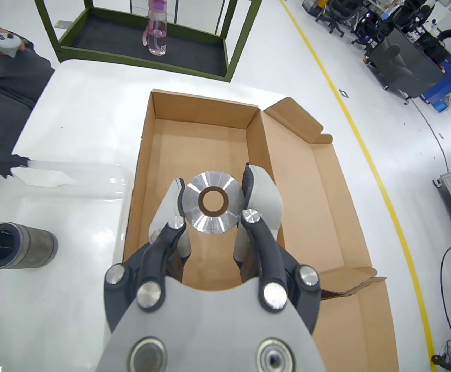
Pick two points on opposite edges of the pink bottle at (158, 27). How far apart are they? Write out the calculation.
Real size ≈ 8.4 cm
Endpoints: (146, 27), (167, 28)
Apparent size = sqrt((167 - 146)^2 + (28 - 27)^2) = 21 px
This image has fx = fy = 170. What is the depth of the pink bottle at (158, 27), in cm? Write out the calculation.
Distance from the camera = focal length * real size / apparent size = 170 * 8.4 / 21 = 68.0 cm
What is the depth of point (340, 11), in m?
2.54
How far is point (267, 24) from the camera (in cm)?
209.6
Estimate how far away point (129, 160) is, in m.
0.31
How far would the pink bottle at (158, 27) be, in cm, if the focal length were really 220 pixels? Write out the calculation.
Distance from the camera = focal length * real size / apparent size = 220 * 8.4 / 21 = 88.0 cm
